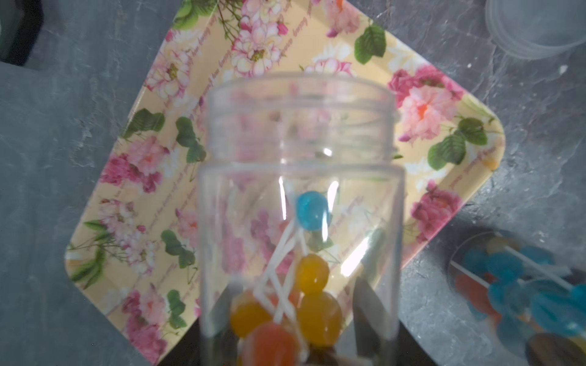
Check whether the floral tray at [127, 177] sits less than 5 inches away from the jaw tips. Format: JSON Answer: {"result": false}
